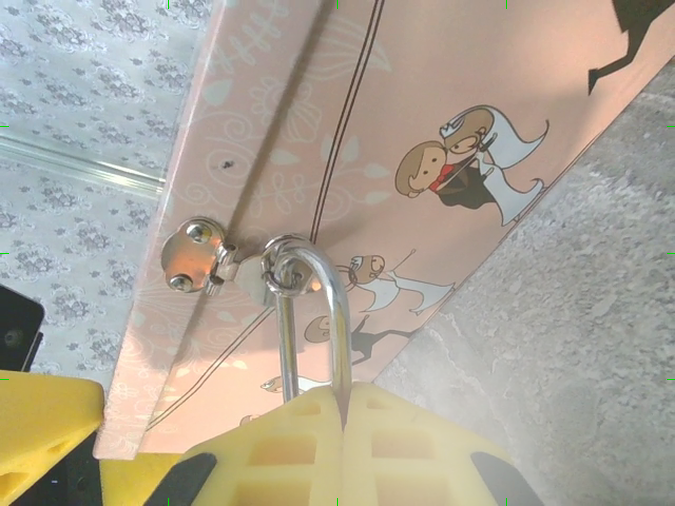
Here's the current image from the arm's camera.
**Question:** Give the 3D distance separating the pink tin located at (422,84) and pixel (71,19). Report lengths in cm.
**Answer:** 56.3

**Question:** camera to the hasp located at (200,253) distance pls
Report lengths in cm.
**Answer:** 8.8

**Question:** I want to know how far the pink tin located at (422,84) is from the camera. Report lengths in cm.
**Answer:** 7.7

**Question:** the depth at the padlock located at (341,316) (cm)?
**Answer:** 8.6

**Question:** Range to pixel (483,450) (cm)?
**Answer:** 6.4

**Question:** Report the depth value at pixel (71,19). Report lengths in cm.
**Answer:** 47.1

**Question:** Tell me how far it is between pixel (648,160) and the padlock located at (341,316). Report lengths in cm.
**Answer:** 7.1

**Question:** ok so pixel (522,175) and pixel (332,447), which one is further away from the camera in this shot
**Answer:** pixel (522,175)

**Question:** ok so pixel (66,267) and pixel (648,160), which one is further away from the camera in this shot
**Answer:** pixel (66,267)

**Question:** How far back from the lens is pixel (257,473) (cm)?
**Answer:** 5.9

